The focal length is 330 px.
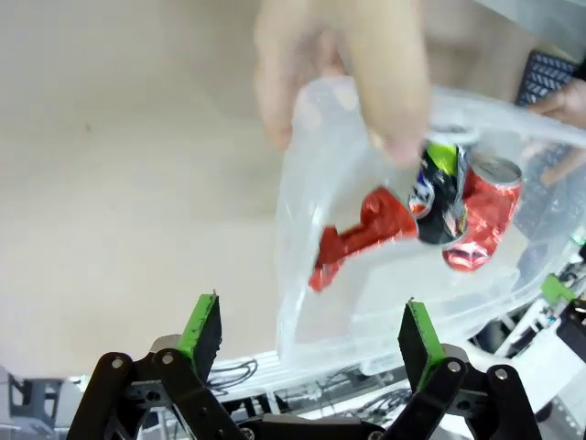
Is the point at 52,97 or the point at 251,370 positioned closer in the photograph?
the point at 52,97

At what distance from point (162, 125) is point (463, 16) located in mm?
367

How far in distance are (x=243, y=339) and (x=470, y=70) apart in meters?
0.532

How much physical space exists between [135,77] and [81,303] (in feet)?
1.004

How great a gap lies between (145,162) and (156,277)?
0.158m

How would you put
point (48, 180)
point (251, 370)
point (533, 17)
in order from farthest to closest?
1. point (251, 370)
2. point (533, 17)
3. point (48, 180)

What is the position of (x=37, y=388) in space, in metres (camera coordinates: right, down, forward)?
(-1.657, 1.061, 1.495)

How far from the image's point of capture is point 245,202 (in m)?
0.372

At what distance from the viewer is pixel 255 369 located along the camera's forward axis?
2.869 ft

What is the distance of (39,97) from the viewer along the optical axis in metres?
0.226

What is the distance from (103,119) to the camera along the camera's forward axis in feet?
0.868

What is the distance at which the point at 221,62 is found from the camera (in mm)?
274

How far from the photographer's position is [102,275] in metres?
0.364

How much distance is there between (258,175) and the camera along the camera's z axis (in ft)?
1.171

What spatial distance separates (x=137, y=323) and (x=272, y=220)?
0.823 feet

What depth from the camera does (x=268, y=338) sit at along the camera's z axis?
1.801 ft

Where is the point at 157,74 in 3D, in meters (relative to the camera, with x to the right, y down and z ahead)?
(-0.121, -0.135, 0.260)

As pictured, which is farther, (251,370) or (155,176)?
(251,370)

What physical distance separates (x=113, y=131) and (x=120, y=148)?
1.9 cm

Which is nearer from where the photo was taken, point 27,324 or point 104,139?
point 104,139

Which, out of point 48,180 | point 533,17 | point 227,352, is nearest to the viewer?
point 48,180

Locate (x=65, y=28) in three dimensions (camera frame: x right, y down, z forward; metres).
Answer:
(-0.197, -0.170, 0.201)

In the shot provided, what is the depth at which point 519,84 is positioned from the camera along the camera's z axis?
1.295ft
